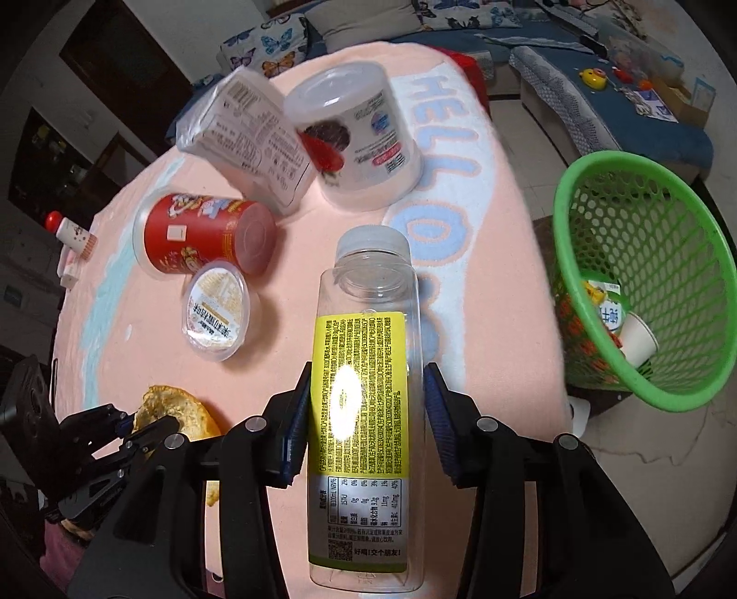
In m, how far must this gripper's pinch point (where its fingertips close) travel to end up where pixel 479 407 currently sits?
0.068

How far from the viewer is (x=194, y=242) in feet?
0.595

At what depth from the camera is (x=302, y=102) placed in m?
0.151

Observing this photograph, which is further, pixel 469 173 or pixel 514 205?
pixel 469 173

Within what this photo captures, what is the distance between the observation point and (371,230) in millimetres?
143

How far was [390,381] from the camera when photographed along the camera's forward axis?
0.327 ft

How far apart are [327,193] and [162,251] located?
14.9cm

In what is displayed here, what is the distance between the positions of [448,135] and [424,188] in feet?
0.238

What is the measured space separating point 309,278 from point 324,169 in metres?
0.081

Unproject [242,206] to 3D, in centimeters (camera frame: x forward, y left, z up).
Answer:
(18.4, 9.3, 6.5)

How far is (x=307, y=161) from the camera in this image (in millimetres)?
223

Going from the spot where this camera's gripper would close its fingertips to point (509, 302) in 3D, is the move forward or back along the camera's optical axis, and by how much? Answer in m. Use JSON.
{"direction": "forward", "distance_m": 0.031}

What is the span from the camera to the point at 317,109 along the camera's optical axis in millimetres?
146

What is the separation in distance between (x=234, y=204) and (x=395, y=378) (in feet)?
0.559

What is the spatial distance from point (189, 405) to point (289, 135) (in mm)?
221

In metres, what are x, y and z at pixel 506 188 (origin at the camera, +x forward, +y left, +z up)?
(0.189, -0.105, 0.083)

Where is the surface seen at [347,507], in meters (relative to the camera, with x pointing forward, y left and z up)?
(0.078, 0.008, -0.073)

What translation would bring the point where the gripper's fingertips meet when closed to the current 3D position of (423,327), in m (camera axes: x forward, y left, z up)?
(0.042, -0.031, 0.017)

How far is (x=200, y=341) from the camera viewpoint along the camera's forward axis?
7.05 inches

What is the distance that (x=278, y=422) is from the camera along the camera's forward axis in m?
0.082

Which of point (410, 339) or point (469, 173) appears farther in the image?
point (469, 173)

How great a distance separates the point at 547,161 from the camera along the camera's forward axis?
905 millimetres

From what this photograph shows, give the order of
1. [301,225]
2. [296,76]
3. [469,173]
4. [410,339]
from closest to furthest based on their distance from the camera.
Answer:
[410,339]
[469,173]
[301,225]
[296,76]

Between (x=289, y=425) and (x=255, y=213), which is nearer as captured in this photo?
(x=289, y=425)

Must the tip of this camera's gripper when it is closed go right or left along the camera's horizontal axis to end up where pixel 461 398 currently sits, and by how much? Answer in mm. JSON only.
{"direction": "right", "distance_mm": 31}

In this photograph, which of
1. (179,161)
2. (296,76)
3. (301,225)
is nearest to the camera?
(301,225)

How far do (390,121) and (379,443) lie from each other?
17.3 centimetres
